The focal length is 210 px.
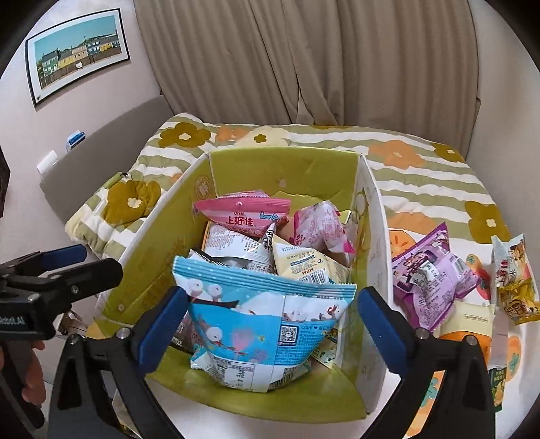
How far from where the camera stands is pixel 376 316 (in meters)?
0.09

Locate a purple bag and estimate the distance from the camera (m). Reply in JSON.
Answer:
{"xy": [435, 274], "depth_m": 0.161}

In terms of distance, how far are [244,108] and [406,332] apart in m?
1.30

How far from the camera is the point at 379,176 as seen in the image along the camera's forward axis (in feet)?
2.17

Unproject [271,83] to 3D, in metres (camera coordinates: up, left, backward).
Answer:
(0.795, -0.006, -0.926)

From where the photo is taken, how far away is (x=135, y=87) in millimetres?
849

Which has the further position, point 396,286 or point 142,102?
point 142,102

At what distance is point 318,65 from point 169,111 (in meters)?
0.98

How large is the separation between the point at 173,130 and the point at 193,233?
965 mm

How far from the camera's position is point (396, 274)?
7.90 inches

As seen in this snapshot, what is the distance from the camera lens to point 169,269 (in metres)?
0.24

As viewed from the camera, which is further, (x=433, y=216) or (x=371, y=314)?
(x=433, y=216)

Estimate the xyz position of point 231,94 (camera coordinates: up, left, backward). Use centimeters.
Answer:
(79.8, 23.2, -102.0)

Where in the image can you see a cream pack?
(473, 317)

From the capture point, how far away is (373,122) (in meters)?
0.96

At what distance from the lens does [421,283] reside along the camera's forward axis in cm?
17.4

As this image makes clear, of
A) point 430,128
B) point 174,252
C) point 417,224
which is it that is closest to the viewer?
point 174,252

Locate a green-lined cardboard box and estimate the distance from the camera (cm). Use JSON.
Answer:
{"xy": [287, 169], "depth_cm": 30.7}

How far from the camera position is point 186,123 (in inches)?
40.14

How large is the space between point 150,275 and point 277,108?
1144 mm
